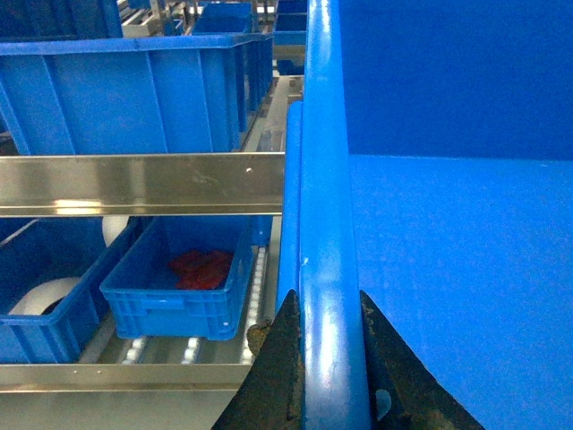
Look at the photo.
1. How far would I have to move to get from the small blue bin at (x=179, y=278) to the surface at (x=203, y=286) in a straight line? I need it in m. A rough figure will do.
Just about 0.10 metres.
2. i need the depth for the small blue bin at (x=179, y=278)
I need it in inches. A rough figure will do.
Depth: 42 inches.
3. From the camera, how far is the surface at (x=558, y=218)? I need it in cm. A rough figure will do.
Roughly 29 centimetres from the viewpoint.
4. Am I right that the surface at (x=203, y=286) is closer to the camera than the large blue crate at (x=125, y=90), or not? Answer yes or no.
no
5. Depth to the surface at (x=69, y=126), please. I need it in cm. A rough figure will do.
About 52 centimetres from the camera.
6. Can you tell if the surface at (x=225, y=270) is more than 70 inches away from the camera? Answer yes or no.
no
